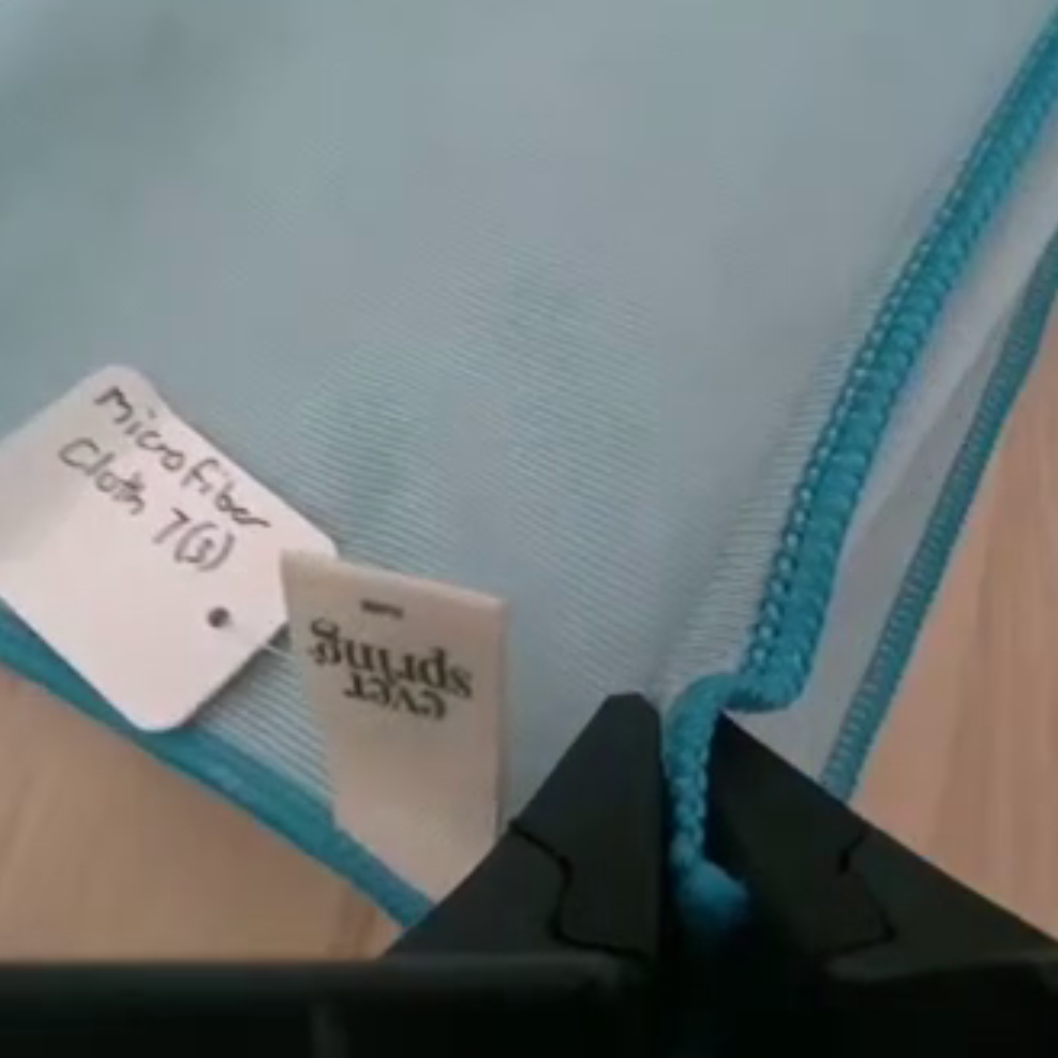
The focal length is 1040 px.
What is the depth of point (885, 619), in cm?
18.0
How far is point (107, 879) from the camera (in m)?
0.14
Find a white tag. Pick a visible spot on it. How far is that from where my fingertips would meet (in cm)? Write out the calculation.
Where the fingertips would meet: pixel (661, 751), depth ≈ 11.0 cm
White tag: pixel (101, 516), depth ≈ 14.5 cm
Ahead = object depth - fingertip depth = 14.5 - 11.0 = 3.5 cm
Right of the fingertips ≈ -7.5 cm
Down from the fingertips ≈ -2.7 cm
Distance = √(ahead² + right² + down²) = √(3.5² + (-7.5)² + (-2.7)²) = 8.7 cm
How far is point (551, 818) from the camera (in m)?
0.08
